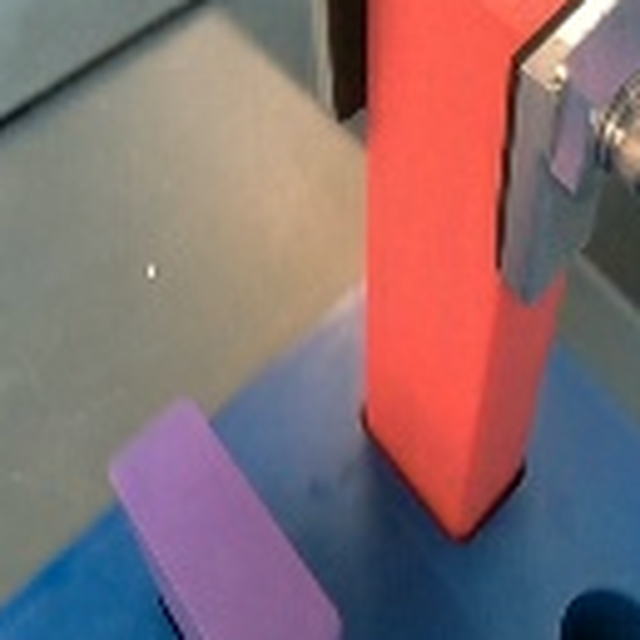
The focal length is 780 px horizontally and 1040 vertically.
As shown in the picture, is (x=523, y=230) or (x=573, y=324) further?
(x=573, y=324)

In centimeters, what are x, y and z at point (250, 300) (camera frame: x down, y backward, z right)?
(-0.6, -31.0, -2.6)

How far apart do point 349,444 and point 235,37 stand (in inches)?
8.38

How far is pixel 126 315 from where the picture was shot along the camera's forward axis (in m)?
0.310

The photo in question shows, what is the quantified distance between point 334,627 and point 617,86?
0.294ft

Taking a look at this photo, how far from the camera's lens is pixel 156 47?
15.02 inches

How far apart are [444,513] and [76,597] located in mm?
96

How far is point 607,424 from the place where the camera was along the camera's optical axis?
22.0 centimetres

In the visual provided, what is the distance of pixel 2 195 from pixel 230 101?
0.332 ft

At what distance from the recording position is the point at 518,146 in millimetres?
116

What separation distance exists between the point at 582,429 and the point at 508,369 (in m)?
0.065

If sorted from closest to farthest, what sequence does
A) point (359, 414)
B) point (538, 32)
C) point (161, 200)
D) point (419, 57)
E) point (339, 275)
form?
1. point (538, 32)
2. point (419, 57)
3. point (359, 414)
4. point (339, 275)
5. point (161, 200)

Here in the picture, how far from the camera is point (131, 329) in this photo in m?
0.306

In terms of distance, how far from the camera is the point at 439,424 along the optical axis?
7.26 inches

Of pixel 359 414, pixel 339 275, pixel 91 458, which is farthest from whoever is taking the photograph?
pixel 339 275

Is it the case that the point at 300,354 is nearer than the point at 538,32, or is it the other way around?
the point at 538,32

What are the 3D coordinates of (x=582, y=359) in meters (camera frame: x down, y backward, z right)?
(0.012, -0.288, 0.101)

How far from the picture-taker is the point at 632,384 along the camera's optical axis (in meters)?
0.282

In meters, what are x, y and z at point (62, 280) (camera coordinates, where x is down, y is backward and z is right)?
(-0.012, -0.319, -0.101)

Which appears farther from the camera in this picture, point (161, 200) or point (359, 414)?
point (161, 200)

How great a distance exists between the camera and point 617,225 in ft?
0.968

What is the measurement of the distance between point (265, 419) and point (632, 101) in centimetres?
14.6

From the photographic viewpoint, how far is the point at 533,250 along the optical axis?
0.126m
